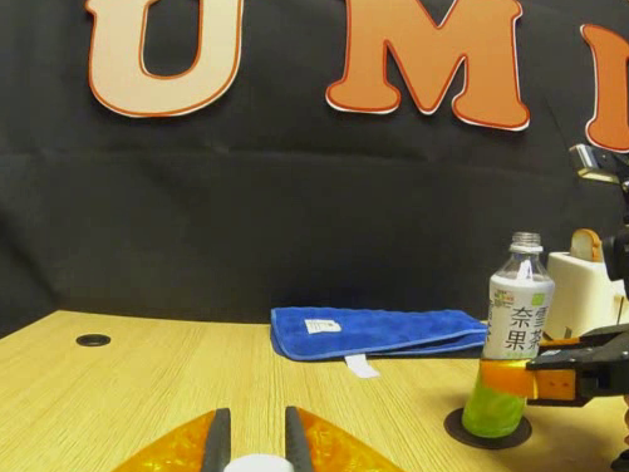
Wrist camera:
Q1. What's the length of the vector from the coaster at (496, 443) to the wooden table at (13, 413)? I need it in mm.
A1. ~494 mm

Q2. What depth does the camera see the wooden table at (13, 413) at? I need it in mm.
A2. ~289 mm

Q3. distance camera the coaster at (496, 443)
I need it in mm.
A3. ~320 mm

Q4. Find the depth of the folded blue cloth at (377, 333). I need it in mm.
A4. ~587 mm

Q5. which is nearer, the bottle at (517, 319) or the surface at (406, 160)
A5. the bottle at (517, 319)

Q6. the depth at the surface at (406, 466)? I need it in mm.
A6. ~300 mm

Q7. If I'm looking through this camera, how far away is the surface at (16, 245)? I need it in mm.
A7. ~574 mm

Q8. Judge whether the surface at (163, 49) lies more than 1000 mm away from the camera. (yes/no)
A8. no

